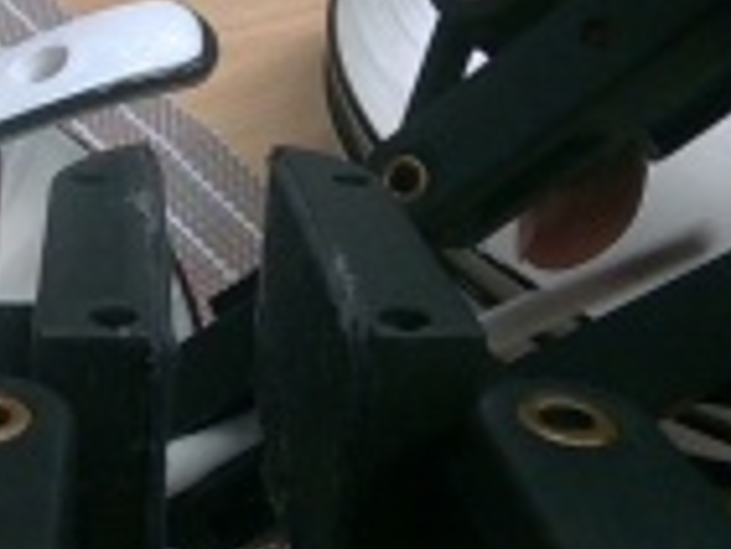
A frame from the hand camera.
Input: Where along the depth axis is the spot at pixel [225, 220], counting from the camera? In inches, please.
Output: 9.5 in
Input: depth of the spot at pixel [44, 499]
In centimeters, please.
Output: 6.1 cm
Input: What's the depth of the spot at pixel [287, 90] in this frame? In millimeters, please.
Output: 281 mm
